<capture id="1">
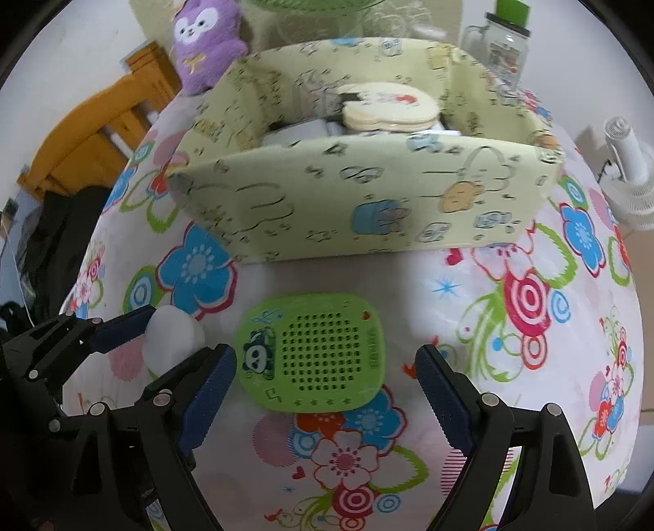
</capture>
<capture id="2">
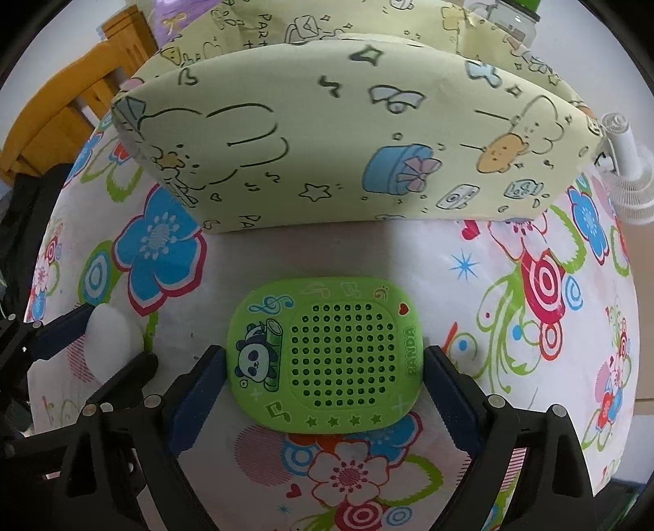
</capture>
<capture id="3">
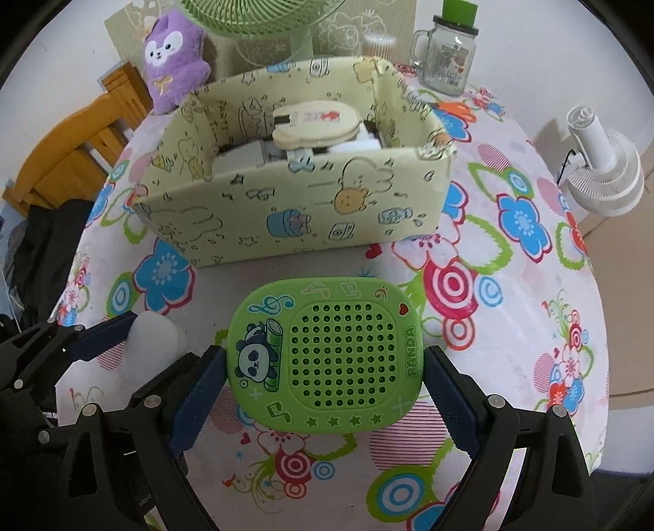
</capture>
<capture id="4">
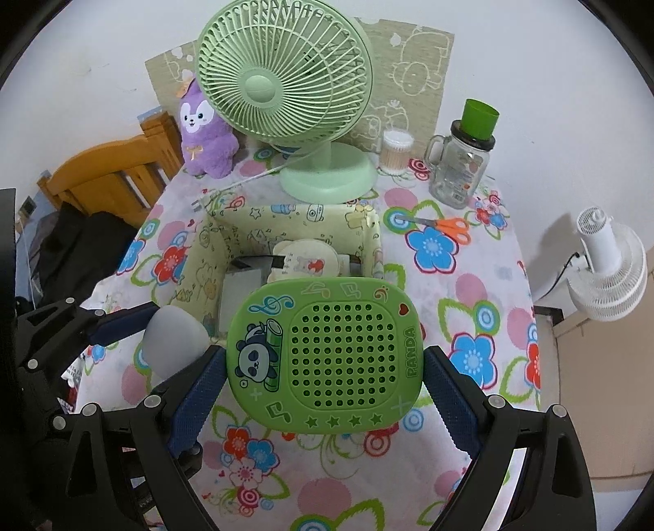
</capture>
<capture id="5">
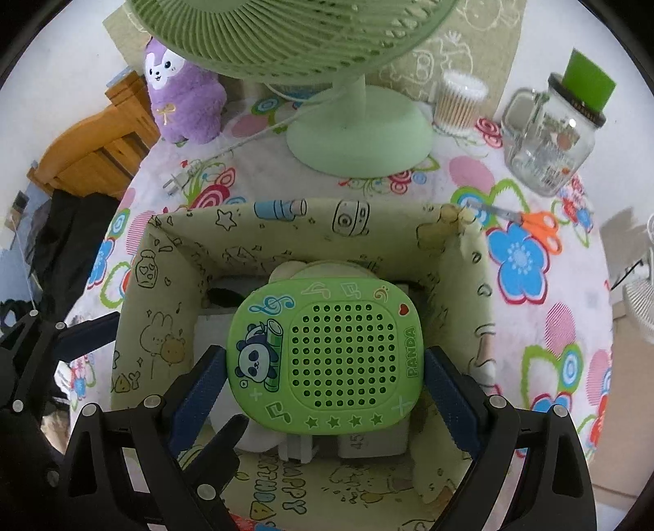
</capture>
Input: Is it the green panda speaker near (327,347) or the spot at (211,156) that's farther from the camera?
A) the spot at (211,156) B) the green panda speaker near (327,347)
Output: A
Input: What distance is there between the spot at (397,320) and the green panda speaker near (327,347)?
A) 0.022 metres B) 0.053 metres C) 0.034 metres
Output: C
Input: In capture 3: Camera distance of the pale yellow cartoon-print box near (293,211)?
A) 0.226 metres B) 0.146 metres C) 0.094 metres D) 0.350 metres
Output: B
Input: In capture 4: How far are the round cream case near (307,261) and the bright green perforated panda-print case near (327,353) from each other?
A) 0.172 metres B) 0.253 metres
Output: A
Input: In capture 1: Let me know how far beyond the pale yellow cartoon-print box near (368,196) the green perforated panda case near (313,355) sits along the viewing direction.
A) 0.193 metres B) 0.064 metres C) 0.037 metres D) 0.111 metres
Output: C
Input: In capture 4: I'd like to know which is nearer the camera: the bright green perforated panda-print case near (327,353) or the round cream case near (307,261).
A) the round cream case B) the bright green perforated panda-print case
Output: B
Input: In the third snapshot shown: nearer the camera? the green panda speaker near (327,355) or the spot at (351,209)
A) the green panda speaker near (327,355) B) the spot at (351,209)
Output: A
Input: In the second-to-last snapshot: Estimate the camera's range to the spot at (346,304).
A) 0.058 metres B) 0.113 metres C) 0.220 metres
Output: B
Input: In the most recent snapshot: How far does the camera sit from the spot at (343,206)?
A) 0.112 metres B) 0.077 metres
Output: A
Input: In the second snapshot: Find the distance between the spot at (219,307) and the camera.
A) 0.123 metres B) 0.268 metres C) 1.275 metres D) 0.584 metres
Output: A
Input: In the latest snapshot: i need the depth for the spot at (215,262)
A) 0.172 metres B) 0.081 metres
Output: A
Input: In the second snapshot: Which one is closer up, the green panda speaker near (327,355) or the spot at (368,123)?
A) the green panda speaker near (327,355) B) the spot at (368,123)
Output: B
